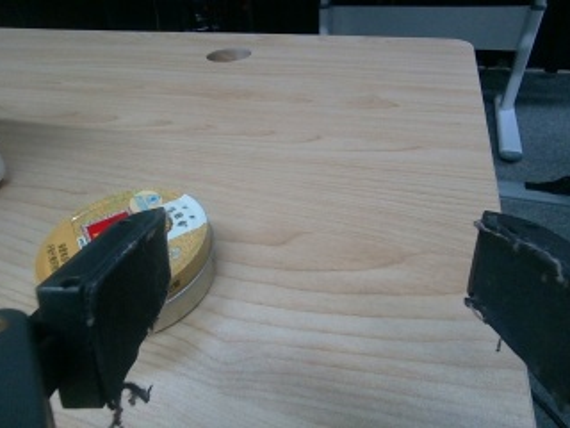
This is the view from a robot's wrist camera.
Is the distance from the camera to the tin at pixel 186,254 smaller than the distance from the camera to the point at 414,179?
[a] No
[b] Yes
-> [b] Yes
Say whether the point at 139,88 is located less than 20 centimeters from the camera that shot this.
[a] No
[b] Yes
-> [a] No
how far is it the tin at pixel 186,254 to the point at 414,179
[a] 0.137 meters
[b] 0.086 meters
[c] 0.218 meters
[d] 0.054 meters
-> [a] 0.137 meters
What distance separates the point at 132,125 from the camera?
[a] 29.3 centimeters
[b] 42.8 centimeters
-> [a] 29.3 centimeters
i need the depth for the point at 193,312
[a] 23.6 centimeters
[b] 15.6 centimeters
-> [b] 15.6 centimeters
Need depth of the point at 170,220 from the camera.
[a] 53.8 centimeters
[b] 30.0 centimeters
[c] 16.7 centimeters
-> [c] 16.7 centimeters
